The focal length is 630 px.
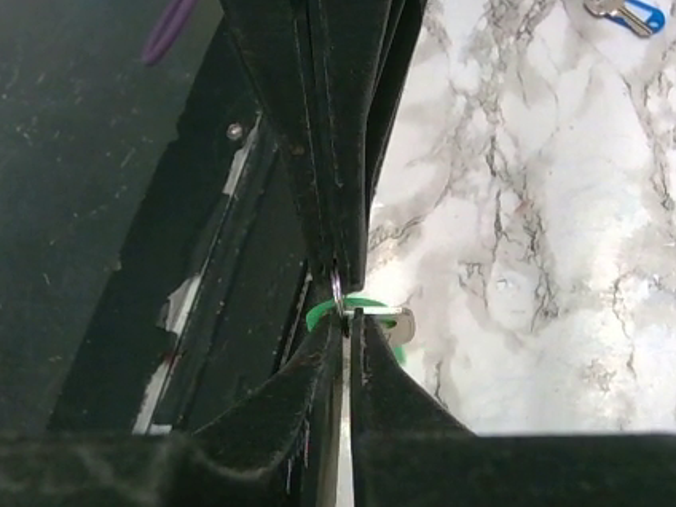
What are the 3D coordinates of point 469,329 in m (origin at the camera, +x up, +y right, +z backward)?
(-0.041, 0.072, -0.339)

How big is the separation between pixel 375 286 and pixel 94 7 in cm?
36.3

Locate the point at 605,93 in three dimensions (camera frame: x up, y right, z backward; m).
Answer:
(0.102, 0.171, -0.389)

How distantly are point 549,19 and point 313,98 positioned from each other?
14.34 inches

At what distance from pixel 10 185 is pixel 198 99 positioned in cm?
14.8

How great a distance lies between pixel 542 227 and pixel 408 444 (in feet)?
1.126

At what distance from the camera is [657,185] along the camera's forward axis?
1.155 ft

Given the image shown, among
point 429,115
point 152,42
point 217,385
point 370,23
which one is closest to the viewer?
point 370,23

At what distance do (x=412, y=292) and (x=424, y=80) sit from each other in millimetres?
157

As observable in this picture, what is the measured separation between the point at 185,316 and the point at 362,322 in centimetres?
26.0

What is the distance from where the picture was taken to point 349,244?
13.7 cm

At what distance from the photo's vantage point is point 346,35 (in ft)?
0.374

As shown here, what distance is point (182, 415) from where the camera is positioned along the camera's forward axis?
0.355 m

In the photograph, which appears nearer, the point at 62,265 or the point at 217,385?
the point at 217,385

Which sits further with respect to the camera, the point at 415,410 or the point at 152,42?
the point at 152,42

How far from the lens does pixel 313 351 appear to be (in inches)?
4.64

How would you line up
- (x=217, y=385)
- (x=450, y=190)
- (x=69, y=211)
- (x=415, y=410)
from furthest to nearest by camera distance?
(x=69, y=211) > (x=450, y=190) > (x=217, y=385) > (x=415, y=410)

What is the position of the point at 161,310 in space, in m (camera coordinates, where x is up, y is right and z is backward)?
(-0.034, -0.106, -0.385)

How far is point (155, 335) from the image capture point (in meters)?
0.378

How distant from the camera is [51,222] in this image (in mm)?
436

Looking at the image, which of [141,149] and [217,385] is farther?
[141,149]

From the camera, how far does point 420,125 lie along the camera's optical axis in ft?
1.342

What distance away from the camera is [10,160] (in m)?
0.473
